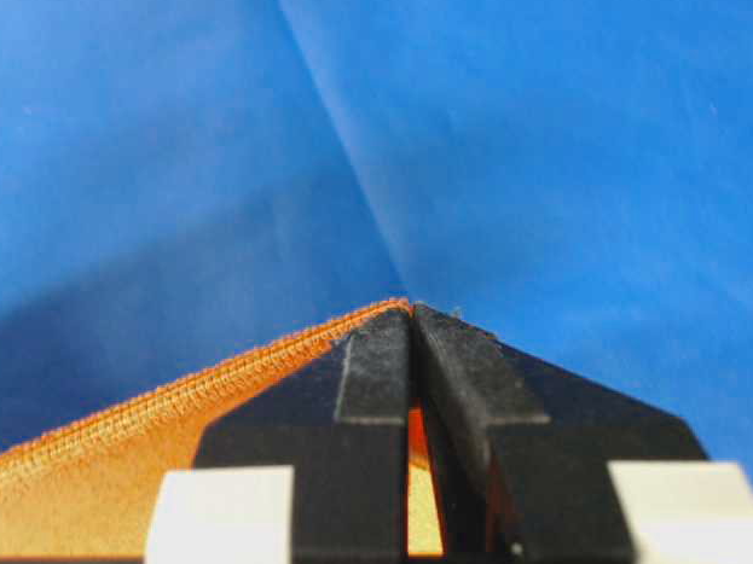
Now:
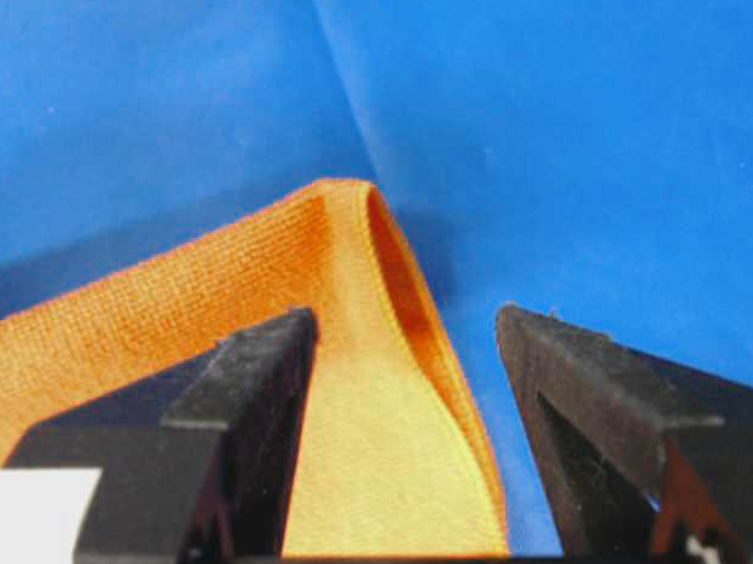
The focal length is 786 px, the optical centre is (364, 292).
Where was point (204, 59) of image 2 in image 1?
[118, 39]
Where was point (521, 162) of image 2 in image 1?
[440, 109]
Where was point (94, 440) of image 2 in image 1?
on the gripper
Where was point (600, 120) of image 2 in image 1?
[516, 60]
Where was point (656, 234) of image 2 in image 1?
[581, 168]
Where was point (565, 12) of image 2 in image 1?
out of view
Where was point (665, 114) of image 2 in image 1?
[582, 47]
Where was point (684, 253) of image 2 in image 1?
[611, 183]
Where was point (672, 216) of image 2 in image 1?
[596, 149]
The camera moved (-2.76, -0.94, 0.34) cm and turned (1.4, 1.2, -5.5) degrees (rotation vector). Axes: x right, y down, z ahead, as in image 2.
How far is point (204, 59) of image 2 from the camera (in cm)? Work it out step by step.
Same point in image 1: (118, 39)
Lens distortion: small
With the camera's turn undone = (118, 39) rotated by (-1.4, -1.2, 5.5) degrees = (126, 35)
Shift in x = 126 - 204 = -78 px
Pixels from centre = 126 - 364 = -238 px
Depth = (focal length * move right - pixels from centre * move ahead) / shift = (786 * (-2.76) - (-238) * 0.34) / (-78) = (-2169.36 - (-80.92)) / (-78) = -2088.44 / (-78) = 26.8 cm
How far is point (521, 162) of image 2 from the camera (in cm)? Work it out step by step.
Same point in image 1: (440, 109)
Lens distortion: small
With the camera's turn undone = (440, 109) rotated by (-1.4, -1.2, 5.5) degrees = (439, 137)
Shift in x = 439 - 521 = -82 px
Pixels from centre = 439 - 364 = 75 px
Depth = (focal length * move right - pixels from centre * move ahead) / shift = (786 * (-2.76) - 75 * 0.34) / (-82) = (-2169.36 - 25.5) / (-82) = -2194.86 / (-82) = 26.8 cm
